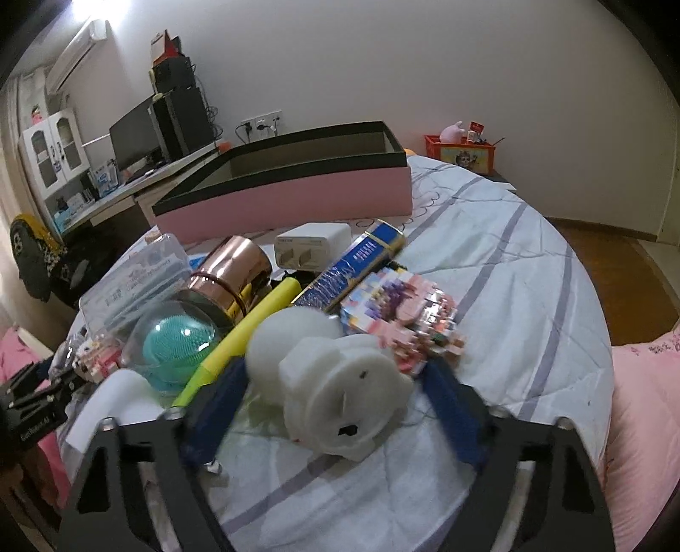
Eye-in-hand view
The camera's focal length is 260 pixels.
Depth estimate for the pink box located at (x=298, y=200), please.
223 millimetres

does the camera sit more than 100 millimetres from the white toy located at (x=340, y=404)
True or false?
False

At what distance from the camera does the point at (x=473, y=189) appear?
244 millimetres

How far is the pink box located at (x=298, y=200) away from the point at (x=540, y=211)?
1797 millimetres

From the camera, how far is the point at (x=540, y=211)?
1270 millimetres

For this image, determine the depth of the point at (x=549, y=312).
116 millimetres

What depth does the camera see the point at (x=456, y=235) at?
185 millimetres

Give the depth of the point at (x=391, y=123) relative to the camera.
1119 millimetres

